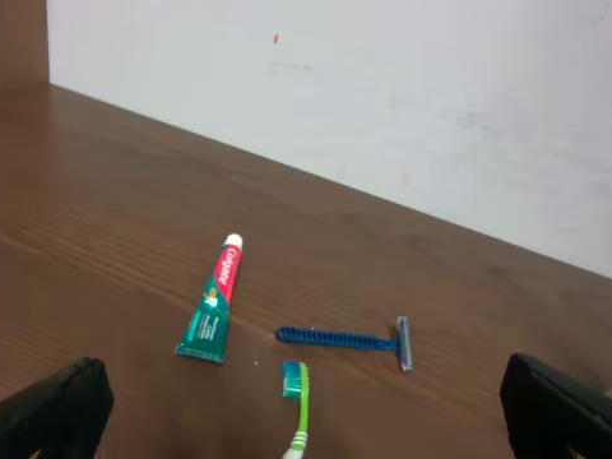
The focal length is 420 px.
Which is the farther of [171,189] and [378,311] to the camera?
[171,189]

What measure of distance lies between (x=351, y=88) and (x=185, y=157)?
9.60 inches

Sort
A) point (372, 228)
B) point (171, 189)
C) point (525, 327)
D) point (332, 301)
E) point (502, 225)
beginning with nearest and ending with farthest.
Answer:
point (332, 301) < point (525, 327) < point (171, 189) < point (372, 228) < point (502, 225)

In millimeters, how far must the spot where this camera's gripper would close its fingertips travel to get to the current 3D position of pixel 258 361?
224

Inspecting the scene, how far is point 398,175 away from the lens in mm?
603

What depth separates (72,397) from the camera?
7.9cm

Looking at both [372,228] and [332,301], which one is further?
[372,228]

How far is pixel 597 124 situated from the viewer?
517 millimetres

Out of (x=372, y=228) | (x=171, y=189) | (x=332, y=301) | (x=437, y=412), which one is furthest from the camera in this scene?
(x=372, y=228)

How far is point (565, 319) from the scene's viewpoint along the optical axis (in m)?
0.475

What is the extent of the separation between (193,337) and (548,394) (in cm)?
25.6

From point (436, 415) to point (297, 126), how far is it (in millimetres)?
425

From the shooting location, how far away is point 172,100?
2.057 feet

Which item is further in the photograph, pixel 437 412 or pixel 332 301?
pixel 332 301

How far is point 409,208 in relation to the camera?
62.1 cm

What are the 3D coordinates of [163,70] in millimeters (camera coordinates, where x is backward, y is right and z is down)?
(-609, -212, -236)

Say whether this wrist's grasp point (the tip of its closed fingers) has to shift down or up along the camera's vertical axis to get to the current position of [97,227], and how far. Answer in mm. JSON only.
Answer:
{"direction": "up", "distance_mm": 36}

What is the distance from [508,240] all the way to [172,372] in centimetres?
51.7

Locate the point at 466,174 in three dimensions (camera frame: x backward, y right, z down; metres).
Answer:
(-0.580, 0.222, -0.077)

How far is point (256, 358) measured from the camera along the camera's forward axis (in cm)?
30.9

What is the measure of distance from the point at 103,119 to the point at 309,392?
512mm

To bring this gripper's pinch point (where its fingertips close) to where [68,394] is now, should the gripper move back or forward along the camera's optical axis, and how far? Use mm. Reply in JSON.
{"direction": "back", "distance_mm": 17}

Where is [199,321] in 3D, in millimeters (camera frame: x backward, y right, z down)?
(-307, -80, 69)

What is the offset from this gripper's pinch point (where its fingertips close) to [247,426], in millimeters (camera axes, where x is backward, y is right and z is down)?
(-167, -34, 92)

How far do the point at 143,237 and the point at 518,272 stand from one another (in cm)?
45.7

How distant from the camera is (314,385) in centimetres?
30.3

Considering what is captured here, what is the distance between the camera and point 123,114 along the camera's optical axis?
63.5 centimetres
